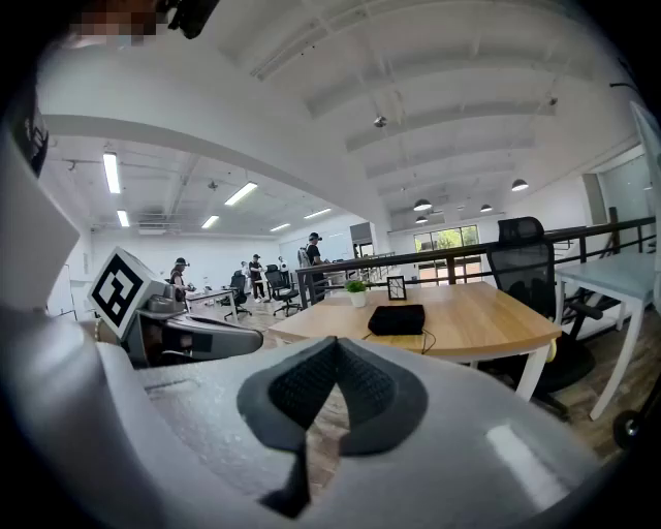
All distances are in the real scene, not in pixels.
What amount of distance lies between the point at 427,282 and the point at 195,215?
6.683 metres

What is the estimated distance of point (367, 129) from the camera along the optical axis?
2759 mm

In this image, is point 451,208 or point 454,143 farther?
point 451,208

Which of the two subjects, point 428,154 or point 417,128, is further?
point 428,154

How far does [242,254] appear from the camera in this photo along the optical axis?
5.891 metres

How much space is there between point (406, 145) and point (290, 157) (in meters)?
3.014

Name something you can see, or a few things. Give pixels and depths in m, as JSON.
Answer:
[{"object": "bag", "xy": [398, 319], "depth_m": 0.623}]

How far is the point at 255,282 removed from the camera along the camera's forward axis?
15.652ft

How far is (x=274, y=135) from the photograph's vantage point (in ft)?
5.120

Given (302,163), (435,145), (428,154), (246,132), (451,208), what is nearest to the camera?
(246,132)

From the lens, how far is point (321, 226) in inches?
243.99

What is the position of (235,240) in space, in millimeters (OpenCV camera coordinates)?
(-4042, -808, 5805)

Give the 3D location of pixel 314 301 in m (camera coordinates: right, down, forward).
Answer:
(-0.227, 0.480, 1.770)

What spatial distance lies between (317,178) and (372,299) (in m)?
2.101

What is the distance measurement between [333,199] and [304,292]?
1.909m

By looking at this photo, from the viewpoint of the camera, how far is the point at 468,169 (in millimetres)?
3517

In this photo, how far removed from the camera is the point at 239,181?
3523mm

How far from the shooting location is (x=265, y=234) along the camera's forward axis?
638.6cm
